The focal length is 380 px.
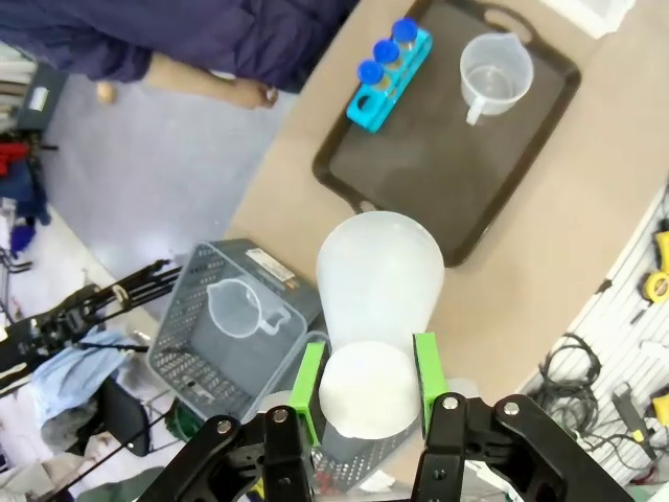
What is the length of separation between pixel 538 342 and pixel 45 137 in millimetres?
3115

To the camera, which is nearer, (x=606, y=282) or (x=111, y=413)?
(x=606, y=282)

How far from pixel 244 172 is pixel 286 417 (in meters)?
1.686

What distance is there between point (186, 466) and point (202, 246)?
1.710 ft

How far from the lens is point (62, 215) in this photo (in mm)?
2158

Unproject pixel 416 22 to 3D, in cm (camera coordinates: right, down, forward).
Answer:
(12.6, -37.5, 51.8)

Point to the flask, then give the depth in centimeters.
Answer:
(376, 315), 15.4 centimeters

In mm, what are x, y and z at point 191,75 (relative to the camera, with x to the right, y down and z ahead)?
(-264, -329, 600)

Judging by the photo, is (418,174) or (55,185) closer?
(418,174)

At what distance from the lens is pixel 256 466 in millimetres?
101

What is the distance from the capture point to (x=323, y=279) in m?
0.205

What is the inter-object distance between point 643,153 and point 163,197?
197.8 centimetres

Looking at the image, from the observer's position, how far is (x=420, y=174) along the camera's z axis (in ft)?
1.877

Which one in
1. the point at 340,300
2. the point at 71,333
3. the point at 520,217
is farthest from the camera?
the point at 71,333

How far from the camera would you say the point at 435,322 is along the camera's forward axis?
615mm

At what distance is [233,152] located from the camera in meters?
1.672

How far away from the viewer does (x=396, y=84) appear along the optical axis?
1.674ft

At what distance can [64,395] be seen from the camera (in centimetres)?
145.5
